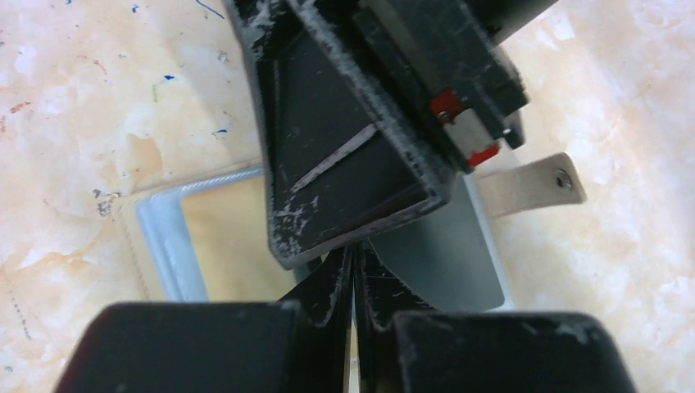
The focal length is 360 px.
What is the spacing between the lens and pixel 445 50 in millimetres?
67

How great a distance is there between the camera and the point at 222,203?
15.9 cm

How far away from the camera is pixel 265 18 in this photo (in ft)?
0.287

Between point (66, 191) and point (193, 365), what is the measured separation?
16.4 cm

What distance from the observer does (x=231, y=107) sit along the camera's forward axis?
0.536 ft

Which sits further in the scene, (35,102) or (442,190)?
(35,102)

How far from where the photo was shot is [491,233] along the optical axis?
17.5 cm

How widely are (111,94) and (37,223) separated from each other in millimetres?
63

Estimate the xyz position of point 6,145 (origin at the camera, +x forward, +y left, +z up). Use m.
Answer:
(0.149, 0.148, 0.022)

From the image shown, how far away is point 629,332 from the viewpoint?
0.594ft

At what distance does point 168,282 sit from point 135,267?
0.015 meters

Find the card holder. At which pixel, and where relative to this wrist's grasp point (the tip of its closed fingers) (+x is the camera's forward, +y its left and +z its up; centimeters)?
(221,238), offset (0.9, 5.9, 0.1)

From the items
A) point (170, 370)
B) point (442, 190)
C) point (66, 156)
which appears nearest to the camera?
point (170, 370)

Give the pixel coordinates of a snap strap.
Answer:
(533,182)

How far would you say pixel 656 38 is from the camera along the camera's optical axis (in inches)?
7.80

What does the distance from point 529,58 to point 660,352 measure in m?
0.168

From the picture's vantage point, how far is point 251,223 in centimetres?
16.0

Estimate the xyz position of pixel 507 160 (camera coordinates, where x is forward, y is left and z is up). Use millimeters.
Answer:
(179, -78, 18)

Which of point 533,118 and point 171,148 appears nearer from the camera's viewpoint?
point 171,148
